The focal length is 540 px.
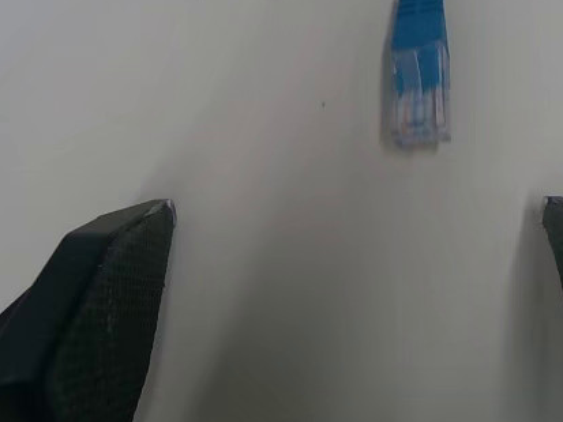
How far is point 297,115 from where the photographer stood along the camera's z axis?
0.111 metres

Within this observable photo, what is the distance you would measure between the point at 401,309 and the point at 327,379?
0.018m

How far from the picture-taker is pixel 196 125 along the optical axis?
0.369ft

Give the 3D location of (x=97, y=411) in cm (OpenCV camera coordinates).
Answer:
(-2.3, 2.5, 7.1)

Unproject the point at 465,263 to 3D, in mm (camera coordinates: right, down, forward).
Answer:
(34, 10, 99)

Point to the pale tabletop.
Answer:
(221, 18)

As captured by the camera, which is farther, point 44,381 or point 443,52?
point 443,52

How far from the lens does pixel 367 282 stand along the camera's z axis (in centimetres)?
9.9

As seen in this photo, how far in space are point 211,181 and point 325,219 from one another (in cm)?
2.4

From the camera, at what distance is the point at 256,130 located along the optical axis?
111mm

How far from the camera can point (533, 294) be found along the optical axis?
97 mm

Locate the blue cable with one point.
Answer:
(423, 59)

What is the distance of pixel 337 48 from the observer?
0.114m

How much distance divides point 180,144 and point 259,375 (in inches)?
1.89

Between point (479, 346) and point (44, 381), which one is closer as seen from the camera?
point (44, 381)

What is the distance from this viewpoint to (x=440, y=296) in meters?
0.098

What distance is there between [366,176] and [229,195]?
2.7 centimetres

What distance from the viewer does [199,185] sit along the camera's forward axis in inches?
4.27

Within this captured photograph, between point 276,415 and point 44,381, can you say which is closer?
point 44,381
